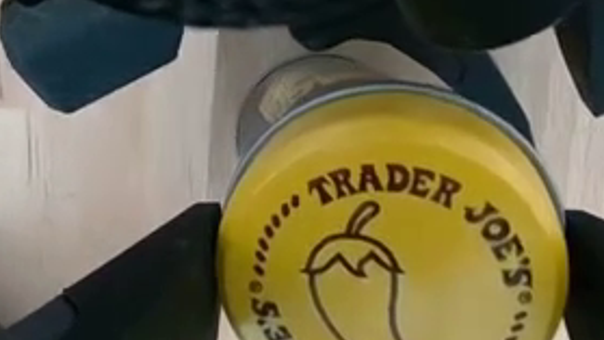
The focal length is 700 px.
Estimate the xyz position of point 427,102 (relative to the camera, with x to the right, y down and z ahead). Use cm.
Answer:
(1.7, -0.9, 9.2)

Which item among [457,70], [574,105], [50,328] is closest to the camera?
[50,328]

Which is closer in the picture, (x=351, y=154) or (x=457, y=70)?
(x=351, y=154)

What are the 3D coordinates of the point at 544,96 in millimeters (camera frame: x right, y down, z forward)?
(74, -23, 210)

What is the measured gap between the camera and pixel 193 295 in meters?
0.088

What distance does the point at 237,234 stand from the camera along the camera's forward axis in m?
0.095

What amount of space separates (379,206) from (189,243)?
2.5 cm

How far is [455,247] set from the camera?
93 mm

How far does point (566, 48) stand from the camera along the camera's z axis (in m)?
0.175

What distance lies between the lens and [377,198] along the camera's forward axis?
91 mm

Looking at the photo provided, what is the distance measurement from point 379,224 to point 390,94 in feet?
0.057

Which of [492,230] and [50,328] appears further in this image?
[492,230]

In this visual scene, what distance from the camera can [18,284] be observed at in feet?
1.184

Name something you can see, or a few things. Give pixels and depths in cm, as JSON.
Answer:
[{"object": "yellow-lidded jar", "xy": [392, 267], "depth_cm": 9.5}]

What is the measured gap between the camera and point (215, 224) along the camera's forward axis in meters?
0.098

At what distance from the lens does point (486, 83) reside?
15.5 cm

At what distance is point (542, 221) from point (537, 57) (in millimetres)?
129
